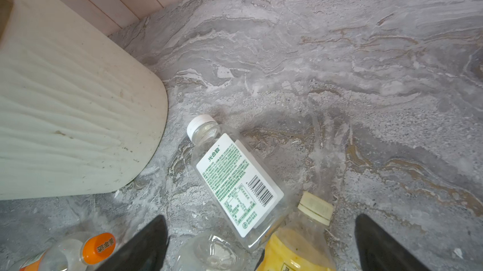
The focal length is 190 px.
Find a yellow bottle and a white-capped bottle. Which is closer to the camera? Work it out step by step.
Yellow bottle: at (295, 266), depth ≈ 14.7 cm
White-capped bottle: at (251, 196), depth ≈ 19.4 cm
Comparison: 14.7 < 19.4
Closer: yellow bottle
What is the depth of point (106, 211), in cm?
30.7
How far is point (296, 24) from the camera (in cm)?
29.4
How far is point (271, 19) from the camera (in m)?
0.317
